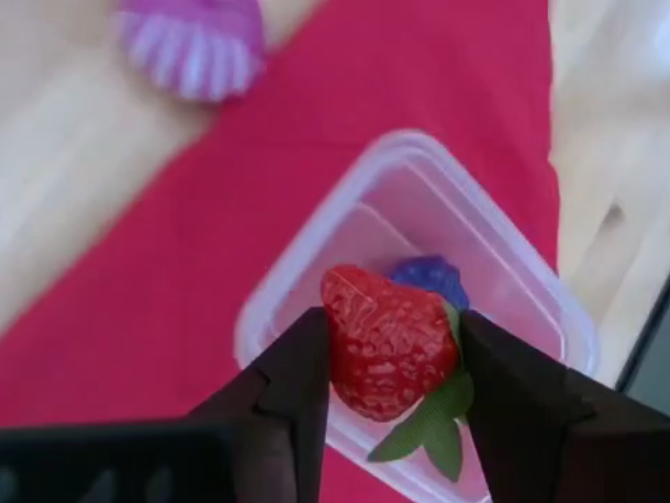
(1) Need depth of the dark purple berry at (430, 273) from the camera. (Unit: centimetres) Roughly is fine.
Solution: 22 cm
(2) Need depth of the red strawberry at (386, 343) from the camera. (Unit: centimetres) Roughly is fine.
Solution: 9 cm
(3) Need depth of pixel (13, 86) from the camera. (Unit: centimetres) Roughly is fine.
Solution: 17 cm
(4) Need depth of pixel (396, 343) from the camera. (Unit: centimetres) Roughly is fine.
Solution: 9 cm
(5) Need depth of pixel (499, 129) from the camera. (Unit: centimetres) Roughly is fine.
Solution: 27 cm
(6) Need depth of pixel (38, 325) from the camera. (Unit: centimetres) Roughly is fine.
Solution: 17 cm
